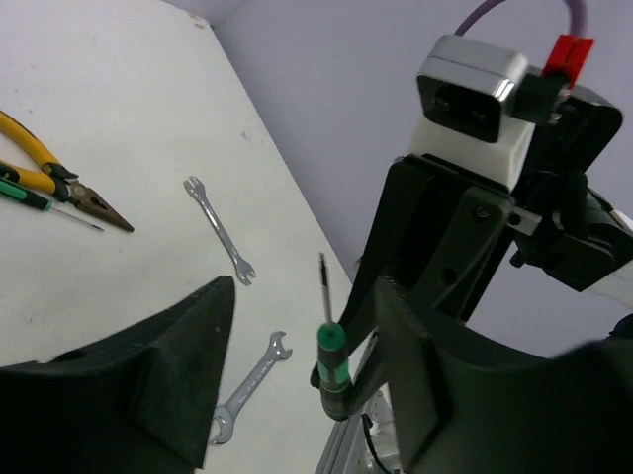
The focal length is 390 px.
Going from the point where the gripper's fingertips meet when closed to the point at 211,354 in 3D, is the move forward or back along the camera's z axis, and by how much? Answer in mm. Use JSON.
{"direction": "back", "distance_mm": 35}

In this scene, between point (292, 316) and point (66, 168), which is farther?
point (292, 316)

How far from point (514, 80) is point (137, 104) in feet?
1.48

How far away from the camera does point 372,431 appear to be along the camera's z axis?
22.17 inches

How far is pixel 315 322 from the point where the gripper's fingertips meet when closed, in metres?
0.47

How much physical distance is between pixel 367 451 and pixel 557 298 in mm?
456

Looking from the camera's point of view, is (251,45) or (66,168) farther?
(251,45)

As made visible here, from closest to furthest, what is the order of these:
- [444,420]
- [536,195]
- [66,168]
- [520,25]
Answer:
[444,420] → [536,195] → [66,168] → [520,25]

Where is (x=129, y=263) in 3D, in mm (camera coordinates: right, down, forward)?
(-180, 20, 365)

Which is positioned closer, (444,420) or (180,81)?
(444,420)

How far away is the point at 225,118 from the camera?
0.64m

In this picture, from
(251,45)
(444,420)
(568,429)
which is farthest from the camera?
(251,45)

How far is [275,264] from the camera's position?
0.58 metres

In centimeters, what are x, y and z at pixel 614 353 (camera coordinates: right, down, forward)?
(2.6, 1.0, 3.4)

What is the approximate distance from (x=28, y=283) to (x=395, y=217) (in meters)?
0.27

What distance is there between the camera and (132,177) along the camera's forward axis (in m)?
0.41

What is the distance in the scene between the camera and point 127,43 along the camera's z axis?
0.50 metres

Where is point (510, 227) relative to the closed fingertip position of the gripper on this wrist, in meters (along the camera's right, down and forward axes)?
(0.102, -0.024, 0.044)

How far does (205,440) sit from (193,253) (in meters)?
0.35

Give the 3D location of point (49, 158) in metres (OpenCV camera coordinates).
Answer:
(-0.229, -0.071, 0.325)

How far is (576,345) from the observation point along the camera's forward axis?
0.72 meters

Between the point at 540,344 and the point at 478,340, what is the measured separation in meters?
0.79

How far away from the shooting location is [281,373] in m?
0.49

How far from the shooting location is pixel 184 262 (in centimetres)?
42.6

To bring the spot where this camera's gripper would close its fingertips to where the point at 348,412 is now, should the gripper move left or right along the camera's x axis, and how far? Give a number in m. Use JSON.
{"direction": "right", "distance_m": 0.020}

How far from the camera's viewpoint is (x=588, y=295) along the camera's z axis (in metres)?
0.69

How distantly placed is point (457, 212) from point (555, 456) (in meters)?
0.15
